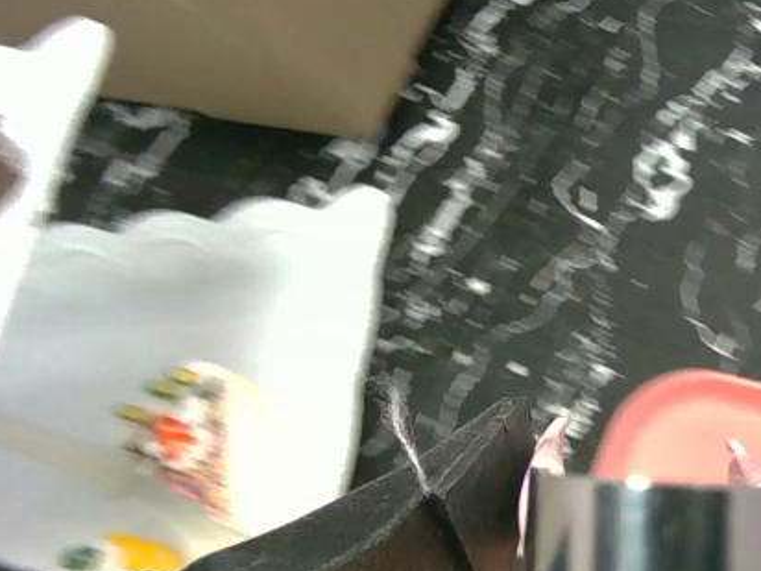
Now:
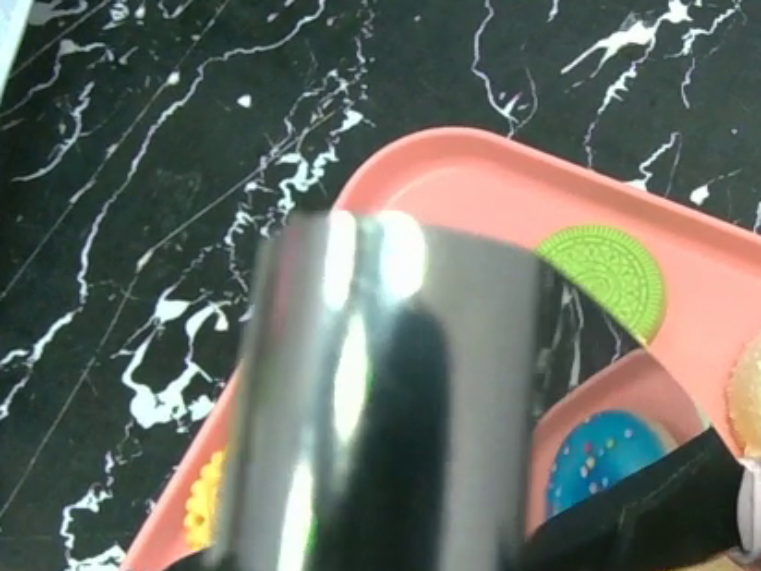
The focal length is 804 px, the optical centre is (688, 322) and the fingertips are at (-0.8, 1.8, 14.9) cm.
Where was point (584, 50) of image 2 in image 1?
out of view
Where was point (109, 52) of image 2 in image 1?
[419, 347]
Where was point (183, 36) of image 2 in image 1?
[471, 325]
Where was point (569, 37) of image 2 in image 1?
out of view
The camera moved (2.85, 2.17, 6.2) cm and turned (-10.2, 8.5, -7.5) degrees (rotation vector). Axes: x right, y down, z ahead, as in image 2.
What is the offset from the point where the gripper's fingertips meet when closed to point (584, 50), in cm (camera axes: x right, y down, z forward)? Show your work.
Same point in image 1: out of view, so can't triangulate
Estimated depth ≈ 27.4 cm
Right of the camera = (x − centre x) × depth / focal length = (584 − 688) × 27.4 / 804 = -3.5 cm
Down from the camera = (y − centre y) × depth / focal length = (50 − 322) × 27.4 / 804 = -9.3 cm
Offset = (right, down, depth) − fingertips = (-3.5, -9.3, 27.4) − (-0.8, 1.8, 14.9) = (-2.7, -11.1, 12.5) cm
Would the fingertips close on that exact spot? no
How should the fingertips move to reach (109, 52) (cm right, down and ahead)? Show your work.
Same point in image 1: (419, 347)
Lens distortion: small
Without the rotation = (419, 347) rotated by (10.2, -8.5, 7.5) degrees = (282, 153)
Parallax in x = 282 − 109 = 173 px
Pixels from centre = 282 − 688 = -406 px
Depth = (focal length × move right − pixels from centre × move ahead) / parallax = (804 × 2.85 − (-406) × 6.2) / 173 = (2291.4 − (-2517.2)) / 173 = 4808.6 / 173 = 27.8 cm
Right of the camera ≈ -20.3 cm
Down from the camera ≈ -9.5 cm
Offset = (right, down, depth) − fingertips = (-20.3, -9.5, 27.8) − (-0.8, 1.8, 14.9) = (-19.5, -11.3, 12.9) cm
Would the fingertips close on that exact spot? no
